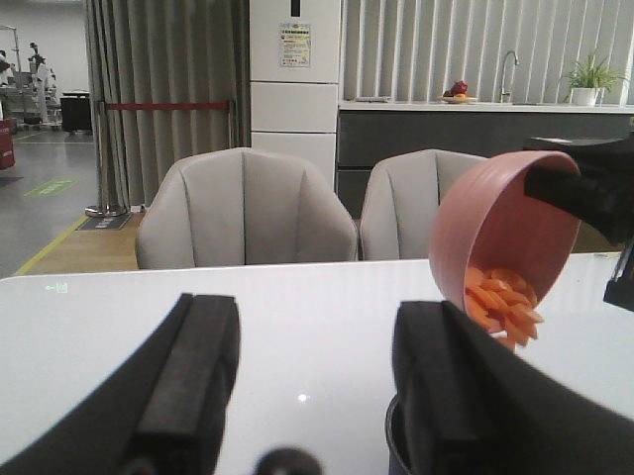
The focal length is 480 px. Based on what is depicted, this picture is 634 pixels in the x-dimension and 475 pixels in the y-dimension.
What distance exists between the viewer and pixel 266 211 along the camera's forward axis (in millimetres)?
1169

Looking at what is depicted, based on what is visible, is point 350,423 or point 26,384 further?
point 26,384

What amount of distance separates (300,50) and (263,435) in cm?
297.9

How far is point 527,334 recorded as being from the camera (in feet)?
1.053

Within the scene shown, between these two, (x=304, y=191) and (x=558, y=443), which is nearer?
(x=558, y=443)

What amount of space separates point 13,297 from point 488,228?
70.0cm

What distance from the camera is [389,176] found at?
1226 millimetres

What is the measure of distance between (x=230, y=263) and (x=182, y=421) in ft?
3.619

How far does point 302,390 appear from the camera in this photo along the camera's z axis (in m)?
0.541

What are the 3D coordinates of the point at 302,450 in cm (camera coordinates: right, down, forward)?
(-1.4, 21.7, 45.2)

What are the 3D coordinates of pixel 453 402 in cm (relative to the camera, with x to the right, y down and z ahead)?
(2.4, 3.3, 8.5)

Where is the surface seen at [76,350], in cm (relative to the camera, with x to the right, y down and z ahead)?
(-29.9, 16.8, 60.8)

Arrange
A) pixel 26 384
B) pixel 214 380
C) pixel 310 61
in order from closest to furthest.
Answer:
pixel 214 380 < pixel 26 384 < pixel 310 61

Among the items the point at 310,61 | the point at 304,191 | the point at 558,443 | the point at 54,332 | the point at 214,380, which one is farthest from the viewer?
the point at 310,61

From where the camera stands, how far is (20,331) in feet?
2.125

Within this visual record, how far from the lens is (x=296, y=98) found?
3239 mm

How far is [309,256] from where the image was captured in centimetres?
114.7

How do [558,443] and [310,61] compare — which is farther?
[310,61]

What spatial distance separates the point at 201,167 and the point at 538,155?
920 millimetres

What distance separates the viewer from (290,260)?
1.168 m

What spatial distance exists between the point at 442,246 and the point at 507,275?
9.8 cm

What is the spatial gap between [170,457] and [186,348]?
0.068 ft

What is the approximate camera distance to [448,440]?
0.079 meters
